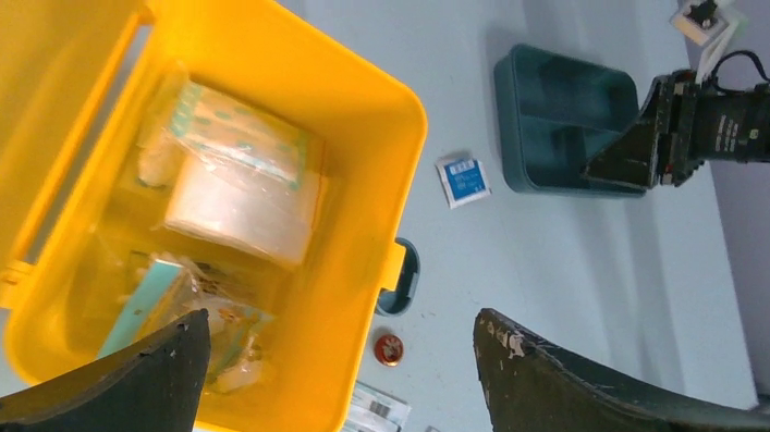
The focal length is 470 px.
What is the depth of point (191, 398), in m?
0.13
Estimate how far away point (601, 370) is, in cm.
9.5
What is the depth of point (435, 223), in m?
0.44
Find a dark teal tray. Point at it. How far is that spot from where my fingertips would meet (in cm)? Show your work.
Where the fingertips would meet: at (340, 321), depth ~ 14.9 cm
Dark teal tray: at (564, 97), depth ~ 54.6 cm
Ahead = object depth - fingertip depth = 54.6 - 14.9 = 39.7 cm
Right of the fingertips ~ 25.9 cm
Down from the fingertips ~ -21.2 cm
Straight-line distance = sqrt(ahead**2 + right**2 + down**2) = sqrt(39.7**2 + 25.9**2 + (-21.2)**2) = 51.9 cm
